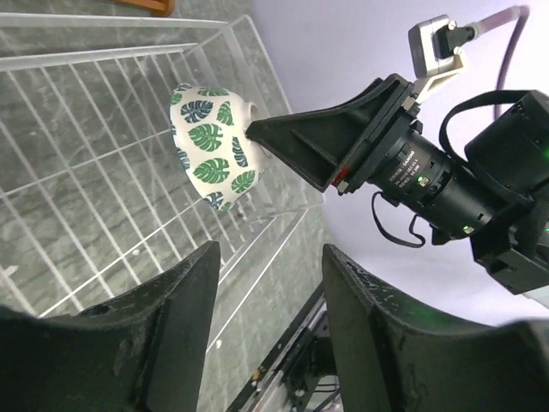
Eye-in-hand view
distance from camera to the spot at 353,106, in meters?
0.243
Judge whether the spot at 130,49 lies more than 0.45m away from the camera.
no
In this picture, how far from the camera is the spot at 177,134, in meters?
0.258
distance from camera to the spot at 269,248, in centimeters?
56.3
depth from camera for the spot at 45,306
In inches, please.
10.8
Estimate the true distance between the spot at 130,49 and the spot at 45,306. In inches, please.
10.2
